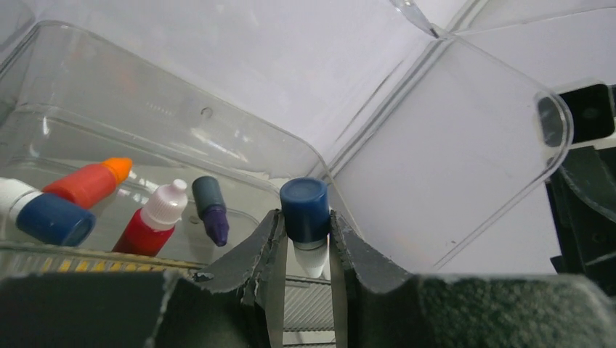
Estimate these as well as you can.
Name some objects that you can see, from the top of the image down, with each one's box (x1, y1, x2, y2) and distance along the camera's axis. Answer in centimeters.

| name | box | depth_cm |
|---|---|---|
| clear plastic container | [332, 35, 572, 271] | 64.5 |
| red and orange bottle | [42, 157, 132, 210] | 16.7 |
| black plastic part | [192, 176, 226, 218] | 23.6 |
| dark purple bottle | [192, 176, 230, 246] | 22.7 |
| red bottle | [113, 179, 187, 257] | 15.3 |

